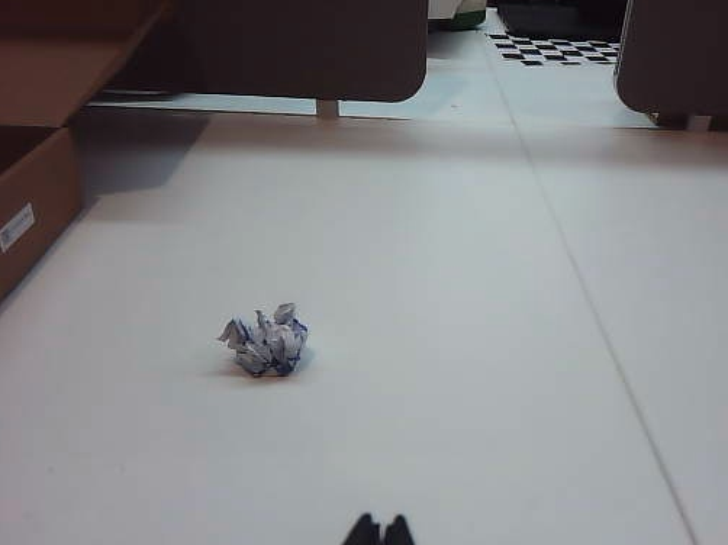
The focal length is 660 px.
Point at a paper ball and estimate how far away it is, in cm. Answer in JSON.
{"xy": [264, 342], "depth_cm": 33.7}
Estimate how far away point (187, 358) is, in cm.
34.8
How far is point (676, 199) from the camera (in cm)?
57.2
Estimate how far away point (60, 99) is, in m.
0.493
